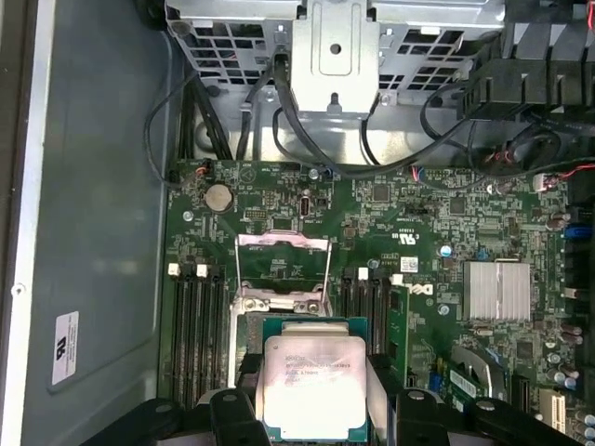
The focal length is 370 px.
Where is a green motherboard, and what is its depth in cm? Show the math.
Position in the image: (405, 236)
Edges: (162, 282), (561, 288)
Span in pixels = sqrt((561 - 162)^2 + (288 - 282)^2) = 399 px
Physical span: about 29.9 cm
Depth = focal length * physical span / span in pixels = 370 * 29.9 / 399 = 27.7 cm
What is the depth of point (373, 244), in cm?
27.7
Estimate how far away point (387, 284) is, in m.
0.27
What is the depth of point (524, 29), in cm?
20.3
